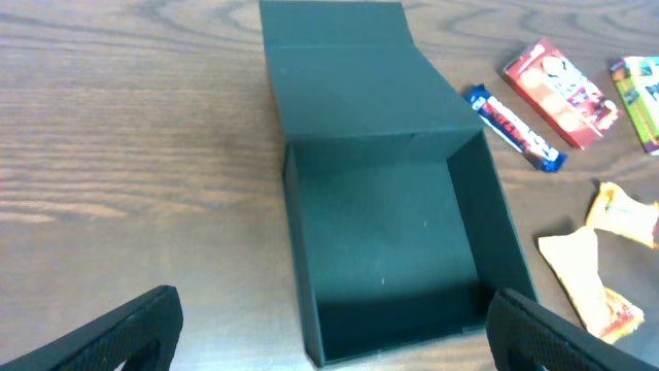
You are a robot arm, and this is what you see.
- Horizontal alignment with the blue Cadbury Dairy Milk bar seen at (501, 120) requires moving which way, left or right?
- Right.
- Tell me how far into the scene the blue Cadbury Dairy Milk bar seen at (501, 120) sits, measured from the camera.
- 41.1 centimeters.
- To reach the yellow packet seen at (610, 314), how far do I go left or right, up or down, forward or back?
- 30.1 centimeters to the right; 21.0 centimeters down; 19.0 centimeters forward.
